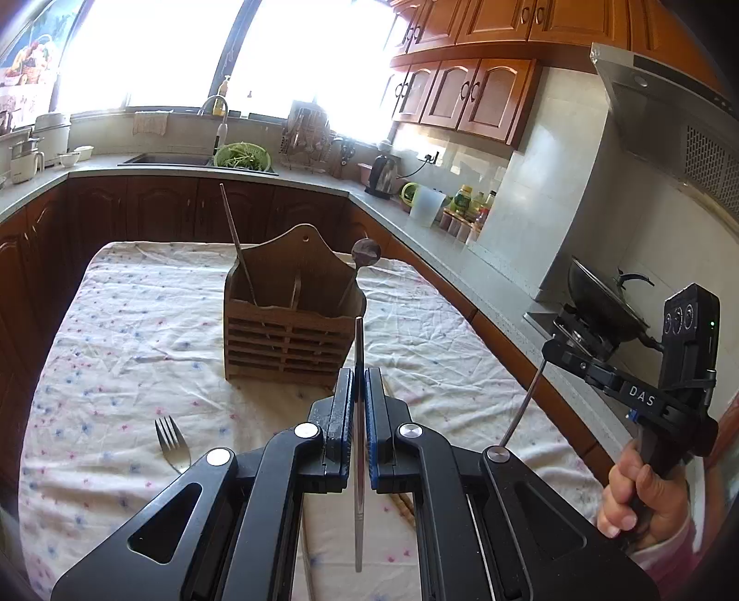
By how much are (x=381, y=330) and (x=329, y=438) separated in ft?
1.45

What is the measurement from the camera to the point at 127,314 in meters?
0.33

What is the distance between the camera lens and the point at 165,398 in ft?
0.85

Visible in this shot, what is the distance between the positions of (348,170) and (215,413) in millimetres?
1680

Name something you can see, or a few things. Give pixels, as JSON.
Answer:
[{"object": "thin metal chopstick", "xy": [359, 370]}, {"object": "thin metal utensil", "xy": [359, 444]}]

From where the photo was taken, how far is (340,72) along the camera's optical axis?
150.8cm

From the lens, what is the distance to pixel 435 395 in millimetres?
409

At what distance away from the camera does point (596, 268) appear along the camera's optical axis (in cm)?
80.7

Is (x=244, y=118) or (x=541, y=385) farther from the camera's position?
(x=244, y=118)

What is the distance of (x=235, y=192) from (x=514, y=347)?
3.963ft

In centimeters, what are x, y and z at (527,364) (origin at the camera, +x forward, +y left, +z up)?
(53.8, -38.0, -13.4)

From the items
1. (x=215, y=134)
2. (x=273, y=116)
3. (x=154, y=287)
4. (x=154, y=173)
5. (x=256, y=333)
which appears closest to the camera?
(x=256, y=333)

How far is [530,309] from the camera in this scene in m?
0.72

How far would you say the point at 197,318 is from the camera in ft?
1.26

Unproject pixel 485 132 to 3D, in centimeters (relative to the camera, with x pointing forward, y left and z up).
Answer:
(90.8, -52.0, 68.2)

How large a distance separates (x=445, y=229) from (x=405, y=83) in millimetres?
1000

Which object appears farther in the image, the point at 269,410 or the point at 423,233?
the point at 423,233

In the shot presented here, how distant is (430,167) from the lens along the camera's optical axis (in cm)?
160.4
